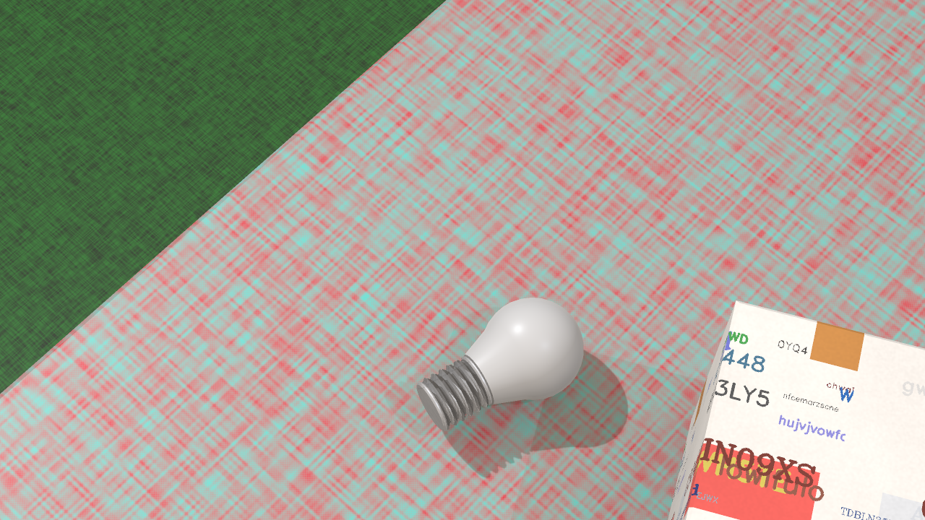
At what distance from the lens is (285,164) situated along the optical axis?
45.6 cm

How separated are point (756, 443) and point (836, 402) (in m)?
0.020

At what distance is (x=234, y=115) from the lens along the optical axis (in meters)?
1.408

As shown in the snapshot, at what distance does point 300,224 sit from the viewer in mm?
448

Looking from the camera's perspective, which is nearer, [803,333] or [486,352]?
[803,333]

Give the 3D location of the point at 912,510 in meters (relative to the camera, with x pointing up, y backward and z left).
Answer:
(-0.050, -0.341, -0.091)

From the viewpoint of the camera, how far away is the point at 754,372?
0.354 meters

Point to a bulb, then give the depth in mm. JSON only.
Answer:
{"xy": [508, 362], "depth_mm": 408}

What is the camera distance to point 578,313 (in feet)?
1.437

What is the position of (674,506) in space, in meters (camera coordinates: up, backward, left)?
(-0.058, -0.397, -0.050)

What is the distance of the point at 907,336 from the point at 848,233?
0.032 meters

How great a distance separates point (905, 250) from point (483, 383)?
12.3cm

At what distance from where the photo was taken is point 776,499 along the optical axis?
341 millimetres

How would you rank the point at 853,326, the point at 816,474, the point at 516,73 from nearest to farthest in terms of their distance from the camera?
the point at 816,474 < the point at 853,326 < the point at 516,73

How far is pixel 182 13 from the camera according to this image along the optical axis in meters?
1.453

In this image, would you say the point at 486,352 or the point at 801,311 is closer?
the point at 486,352

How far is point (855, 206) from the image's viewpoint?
0.453 metres
